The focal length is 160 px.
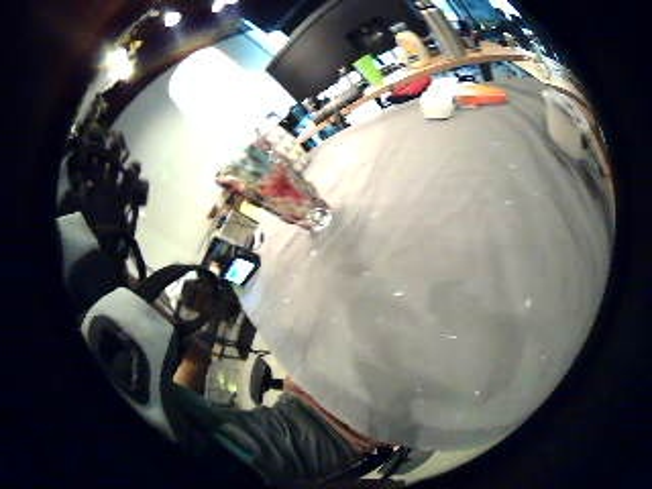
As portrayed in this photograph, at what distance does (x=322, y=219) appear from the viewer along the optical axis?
292 mm
